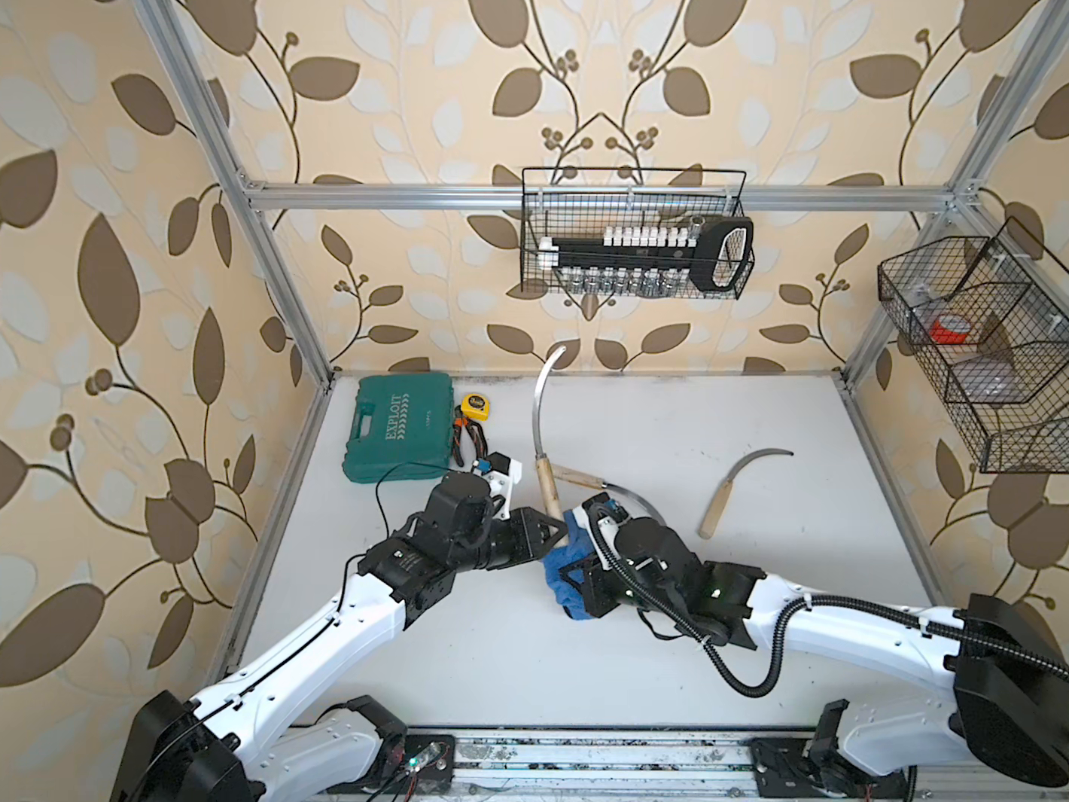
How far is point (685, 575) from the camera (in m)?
0.612
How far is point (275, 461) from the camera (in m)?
1.076
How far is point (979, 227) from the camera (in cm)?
86.3
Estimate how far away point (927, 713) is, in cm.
52.6
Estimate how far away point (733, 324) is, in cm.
116.3
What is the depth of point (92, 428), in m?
0.662
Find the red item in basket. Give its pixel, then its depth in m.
(939, 333), 0.825 m
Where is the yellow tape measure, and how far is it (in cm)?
(475, 405), 115.1 cm
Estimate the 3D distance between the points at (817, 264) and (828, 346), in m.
0.226
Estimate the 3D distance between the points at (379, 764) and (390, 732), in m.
0.047
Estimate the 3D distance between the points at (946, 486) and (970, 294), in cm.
33.7
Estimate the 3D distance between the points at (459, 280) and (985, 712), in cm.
97.3
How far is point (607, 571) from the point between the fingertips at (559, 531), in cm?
10.2
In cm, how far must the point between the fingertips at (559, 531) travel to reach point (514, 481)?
10.2
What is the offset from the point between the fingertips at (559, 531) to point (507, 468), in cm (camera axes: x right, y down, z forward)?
-7.1, -9.1, -3.7
